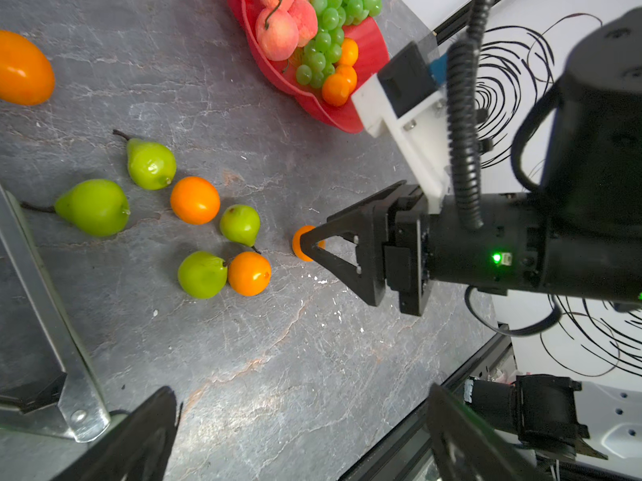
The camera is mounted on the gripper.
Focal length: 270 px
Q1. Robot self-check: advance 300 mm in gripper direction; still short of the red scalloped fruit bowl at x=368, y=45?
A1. yes

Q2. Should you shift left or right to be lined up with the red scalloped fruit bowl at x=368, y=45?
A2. right

